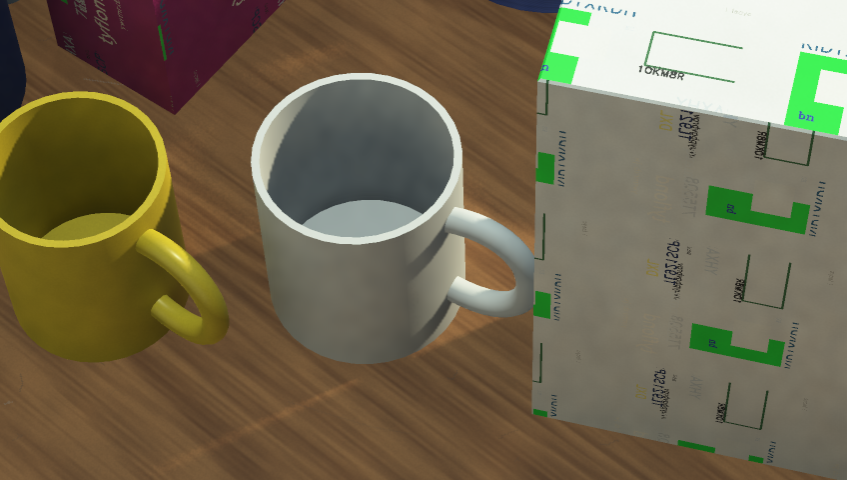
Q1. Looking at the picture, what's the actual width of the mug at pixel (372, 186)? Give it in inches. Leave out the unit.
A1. 3

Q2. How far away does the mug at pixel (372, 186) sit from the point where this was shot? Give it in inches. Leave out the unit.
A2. 37

